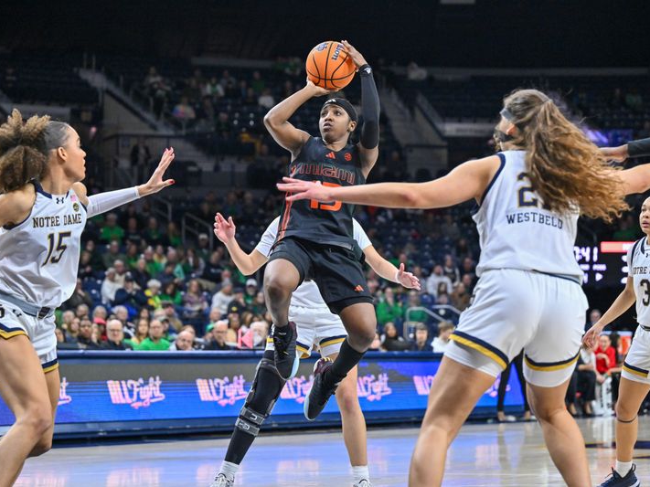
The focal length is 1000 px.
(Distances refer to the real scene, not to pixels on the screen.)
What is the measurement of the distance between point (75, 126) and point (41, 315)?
21114 millimetres

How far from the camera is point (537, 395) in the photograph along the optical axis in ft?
15.5

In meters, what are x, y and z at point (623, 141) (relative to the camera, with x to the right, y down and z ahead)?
(8.49, -2.91, 28.50)

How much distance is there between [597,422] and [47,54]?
63.6ft

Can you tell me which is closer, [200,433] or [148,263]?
[200,433]

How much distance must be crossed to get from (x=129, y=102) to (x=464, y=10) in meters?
11.7

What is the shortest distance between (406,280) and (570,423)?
102 inches

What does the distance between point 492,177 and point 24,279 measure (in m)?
2.63

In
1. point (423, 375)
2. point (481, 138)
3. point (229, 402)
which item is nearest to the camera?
point (229, 402)

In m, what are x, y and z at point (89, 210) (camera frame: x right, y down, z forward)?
(-1.47, -0.21, 6.24)

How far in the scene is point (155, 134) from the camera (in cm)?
2652

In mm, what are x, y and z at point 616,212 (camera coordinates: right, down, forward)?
(1331, -142, 4579)

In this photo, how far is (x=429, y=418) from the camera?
4509 mm

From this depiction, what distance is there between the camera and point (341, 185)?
6.82 m

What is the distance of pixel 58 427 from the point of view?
11931mm

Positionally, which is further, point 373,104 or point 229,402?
point 229,402

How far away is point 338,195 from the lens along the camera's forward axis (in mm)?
4399

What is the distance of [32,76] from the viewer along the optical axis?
26520 mm

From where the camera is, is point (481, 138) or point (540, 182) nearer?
point (540, 182)

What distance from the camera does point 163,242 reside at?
69.4ft

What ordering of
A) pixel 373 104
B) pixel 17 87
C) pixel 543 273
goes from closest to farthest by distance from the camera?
pixel 543 273 → pixel 373 104 → pixel 17 87

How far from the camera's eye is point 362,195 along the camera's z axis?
4.43 meters

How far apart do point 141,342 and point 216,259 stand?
20.1ft
